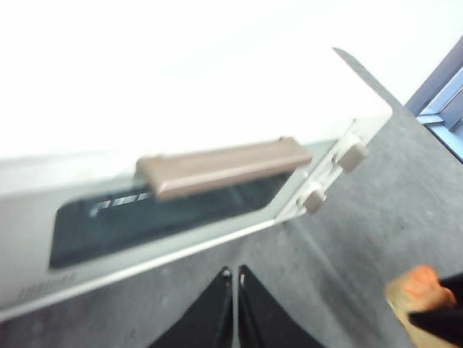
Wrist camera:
<question>Identify whether the handle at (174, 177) is left or right of the gripper in the image.</question>
<answer>left</answer>
<question>What's the approach-axis offset to the handle from the fingertips (m)?</question>
<answer>about 0.090 m</answer>
